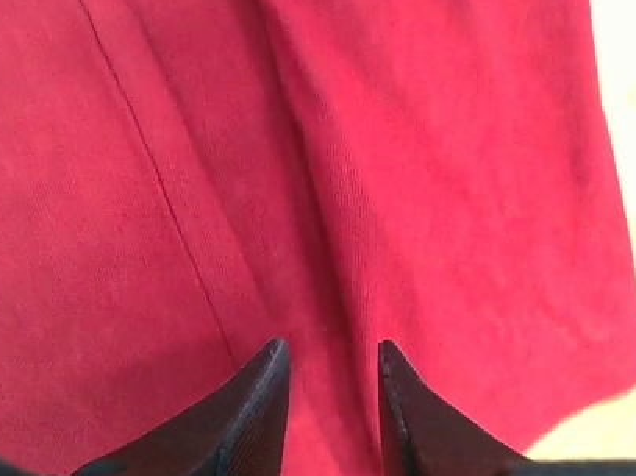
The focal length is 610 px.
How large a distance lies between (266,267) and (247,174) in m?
0.026

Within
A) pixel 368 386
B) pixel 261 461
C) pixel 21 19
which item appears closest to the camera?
pixel 261 461

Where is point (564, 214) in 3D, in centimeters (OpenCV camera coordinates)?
(8.9, -0.8, 21.5)

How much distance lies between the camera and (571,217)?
0.711ft

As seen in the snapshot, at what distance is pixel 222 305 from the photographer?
0.551 ft

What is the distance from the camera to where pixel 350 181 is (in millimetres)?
173

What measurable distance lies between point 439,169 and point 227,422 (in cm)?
12.1

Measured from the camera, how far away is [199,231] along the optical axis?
16.1cm

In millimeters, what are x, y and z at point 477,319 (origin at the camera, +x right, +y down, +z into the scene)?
(55, 28, 206)

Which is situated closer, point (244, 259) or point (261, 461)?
point (261, 461)

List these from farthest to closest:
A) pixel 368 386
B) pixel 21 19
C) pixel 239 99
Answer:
pixel 368 386
pixel 239 99
pixel 21 19

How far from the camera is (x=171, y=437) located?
8.7 cm

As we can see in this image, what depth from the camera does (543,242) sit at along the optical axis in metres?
0.213

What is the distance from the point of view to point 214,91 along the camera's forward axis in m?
0.157

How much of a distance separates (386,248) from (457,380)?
5.8 cm

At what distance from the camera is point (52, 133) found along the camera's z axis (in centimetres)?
14.5

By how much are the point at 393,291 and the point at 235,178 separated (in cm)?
5.9

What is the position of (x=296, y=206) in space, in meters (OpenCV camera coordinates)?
(-0.006, -0.009, 0.172)

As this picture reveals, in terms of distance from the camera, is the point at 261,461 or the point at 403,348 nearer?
the point at 261,461

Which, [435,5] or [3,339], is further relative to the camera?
[435,5]

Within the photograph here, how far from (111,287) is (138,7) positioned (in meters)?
0.067

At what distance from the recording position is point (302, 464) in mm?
186

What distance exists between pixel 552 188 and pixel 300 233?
9.6 centimetres
